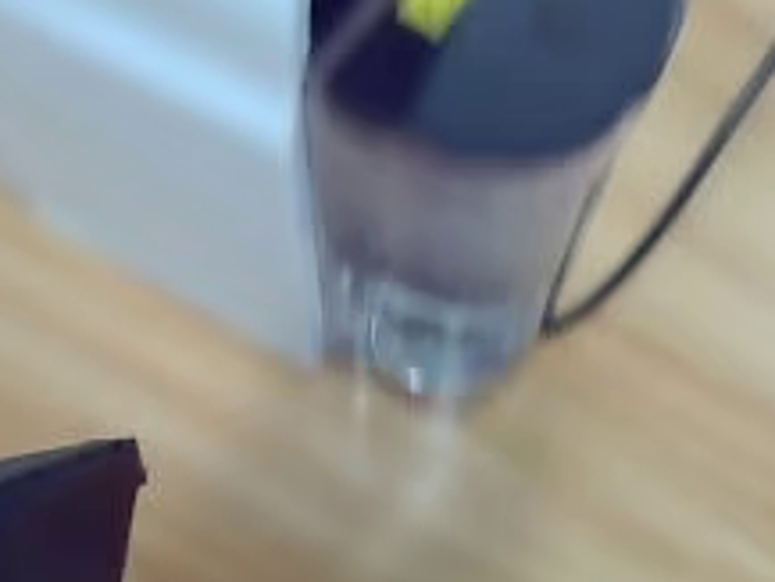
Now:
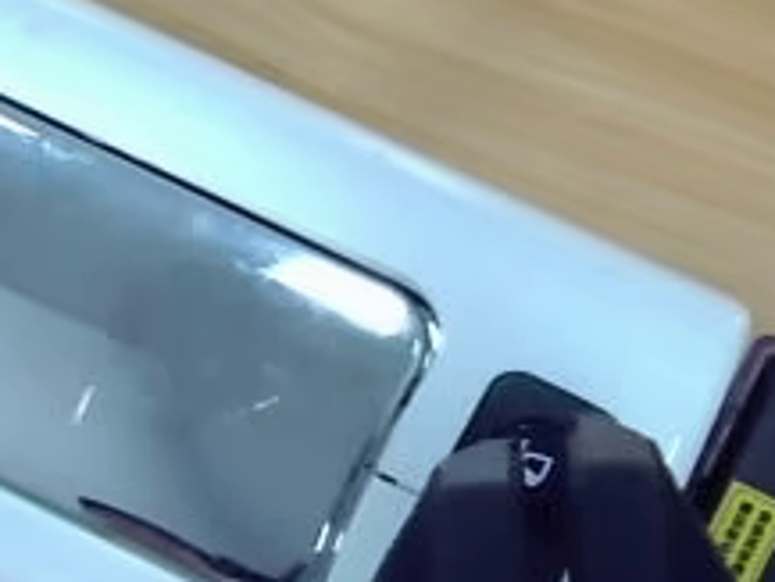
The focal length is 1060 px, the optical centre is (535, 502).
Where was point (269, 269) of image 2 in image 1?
out of view
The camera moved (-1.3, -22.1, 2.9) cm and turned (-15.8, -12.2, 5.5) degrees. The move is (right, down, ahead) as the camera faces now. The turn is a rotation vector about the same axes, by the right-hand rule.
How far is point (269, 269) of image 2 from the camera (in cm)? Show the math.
Same point in image 1: out of view, so can't triangulate
Depth ≈ 14.7 cm
